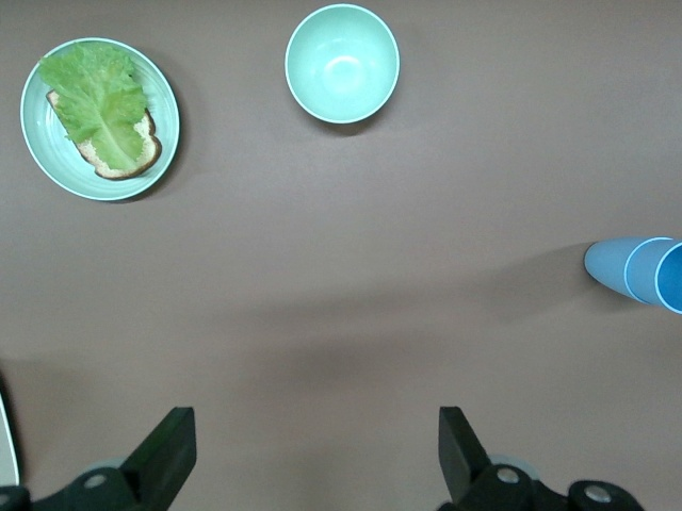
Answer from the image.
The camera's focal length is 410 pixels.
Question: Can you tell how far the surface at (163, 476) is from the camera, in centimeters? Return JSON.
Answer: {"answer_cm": 12.4}

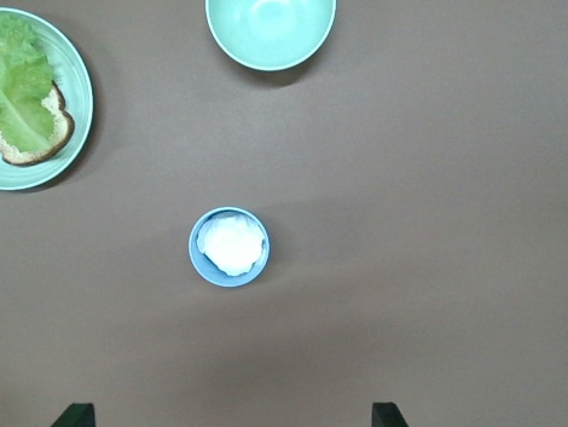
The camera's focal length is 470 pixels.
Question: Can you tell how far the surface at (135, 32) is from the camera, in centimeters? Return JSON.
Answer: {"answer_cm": 53.5}

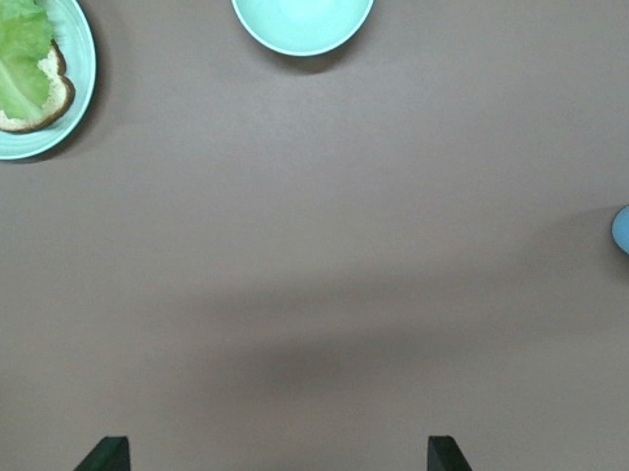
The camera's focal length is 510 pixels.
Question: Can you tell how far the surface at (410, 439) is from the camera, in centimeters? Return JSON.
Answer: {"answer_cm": 57.3}

